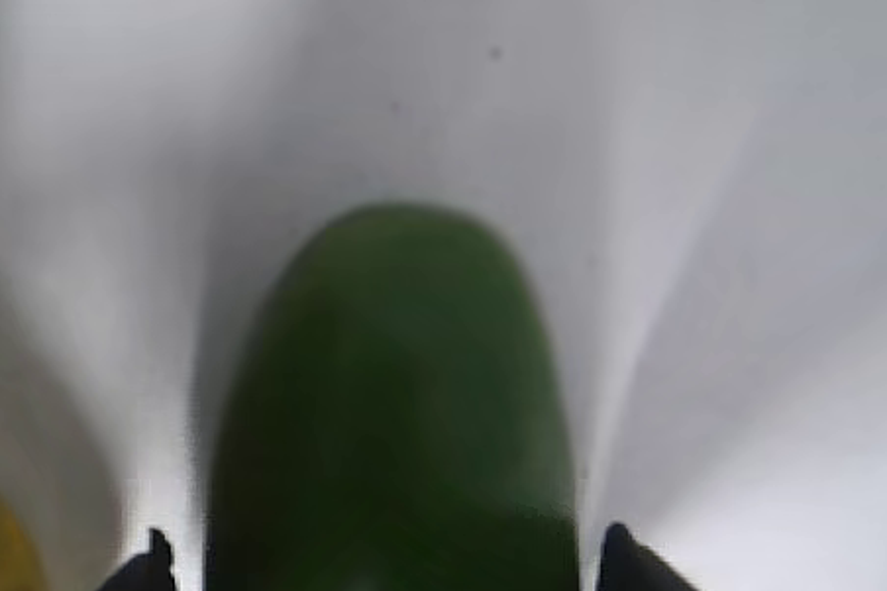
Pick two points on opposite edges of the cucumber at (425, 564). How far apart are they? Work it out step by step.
True span ~ 4.7 cm
Opposite edges: (207, 578), (577, 555)
Span in pixels = sqrt((577 - 207)**2 + (578 - 555)**2) = 371 px
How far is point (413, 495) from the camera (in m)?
0.11
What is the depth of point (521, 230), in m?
0.12
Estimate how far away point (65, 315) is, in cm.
12.9
